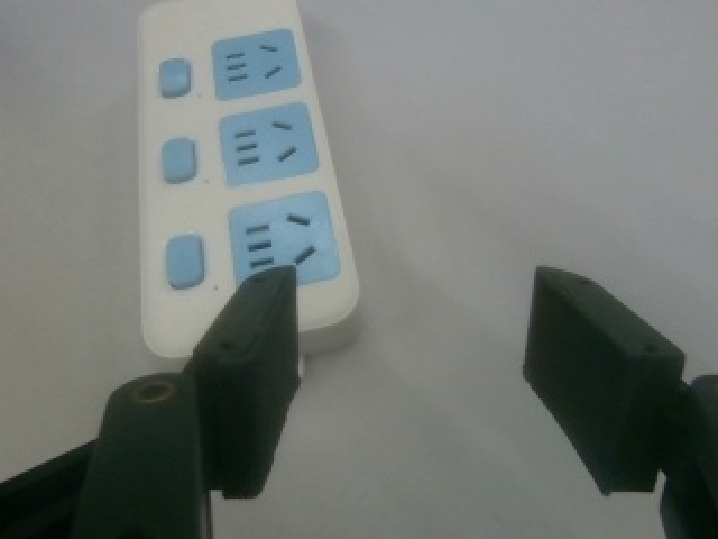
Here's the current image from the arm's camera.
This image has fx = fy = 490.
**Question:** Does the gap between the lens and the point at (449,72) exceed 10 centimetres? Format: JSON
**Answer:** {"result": true}

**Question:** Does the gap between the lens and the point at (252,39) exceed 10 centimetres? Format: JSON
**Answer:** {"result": true}

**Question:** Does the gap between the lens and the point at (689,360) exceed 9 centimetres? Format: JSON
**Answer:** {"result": true}

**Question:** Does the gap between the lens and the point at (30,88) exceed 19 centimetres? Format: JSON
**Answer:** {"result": true}

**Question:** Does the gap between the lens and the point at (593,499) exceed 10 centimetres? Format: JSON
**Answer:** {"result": true}

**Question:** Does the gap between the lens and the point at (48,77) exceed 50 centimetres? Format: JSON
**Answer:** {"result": false}

